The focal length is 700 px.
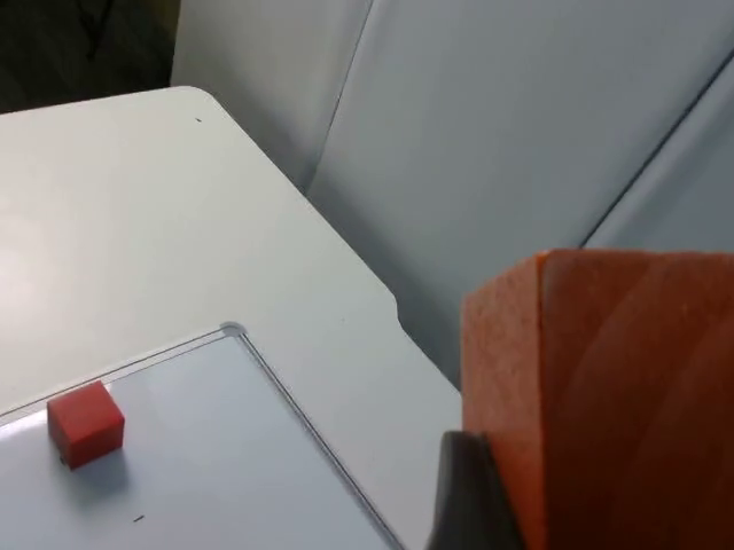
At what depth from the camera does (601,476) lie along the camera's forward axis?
84mm

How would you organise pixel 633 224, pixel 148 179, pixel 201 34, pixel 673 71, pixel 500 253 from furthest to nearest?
1. pixel 201 34
2. pixel 148 179
3. pixel 500 253
4. pixel 633 224
5. pixel 673 71

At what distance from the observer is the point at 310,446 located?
29.19 inches

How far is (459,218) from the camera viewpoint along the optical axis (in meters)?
0.87

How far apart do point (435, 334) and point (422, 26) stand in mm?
397

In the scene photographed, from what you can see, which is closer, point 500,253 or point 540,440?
point 540,440

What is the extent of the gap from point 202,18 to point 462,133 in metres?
0.59

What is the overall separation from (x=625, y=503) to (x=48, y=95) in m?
2.33

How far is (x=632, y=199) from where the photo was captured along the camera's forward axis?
2.268 feet

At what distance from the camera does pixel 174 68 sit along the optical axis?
4.233 feet

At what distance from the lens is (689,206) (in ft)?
2.13

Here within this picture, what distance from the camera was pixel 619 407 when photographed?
85mm

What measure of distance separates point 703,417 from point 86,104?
1037 millimetres

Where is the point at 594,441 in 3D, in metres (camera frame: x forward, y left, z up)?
(0.085, -0.028, -0.018)

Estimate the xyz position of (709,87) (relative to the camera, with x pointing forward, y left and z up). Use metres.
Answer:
(0.612, -0.298, 0.180)

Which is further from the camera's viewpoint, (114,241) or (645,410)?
(114,241)

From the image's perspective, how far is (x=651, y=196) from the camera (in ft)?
2.21

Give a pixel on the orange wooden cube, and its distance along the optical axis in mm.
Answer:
(614, 391), 85 mm
